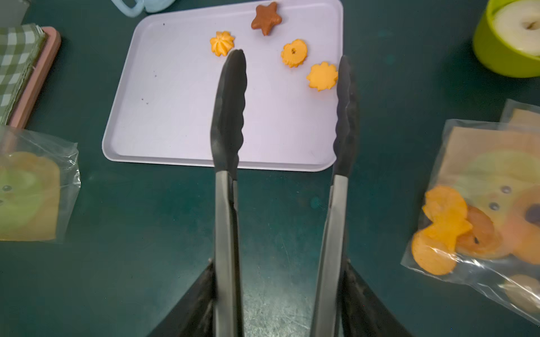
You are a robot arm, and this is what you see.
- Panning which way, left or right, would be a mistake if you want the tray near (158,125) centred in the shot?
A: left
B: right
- B: right
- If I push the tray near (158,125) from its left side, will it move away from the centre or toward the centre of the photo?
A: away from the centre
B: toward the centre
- B: toward the centre
